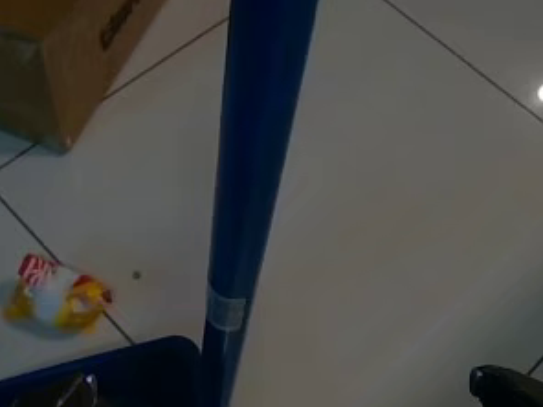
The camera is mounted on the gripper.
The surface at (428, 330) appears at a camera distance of 82.1 centimeters.
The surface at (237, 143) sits 17.8 centimeters from the camera.
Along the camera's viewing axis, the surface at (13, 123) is 85.4 centimeters out.
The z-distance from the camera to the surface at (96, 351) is 75.7 centimeters.
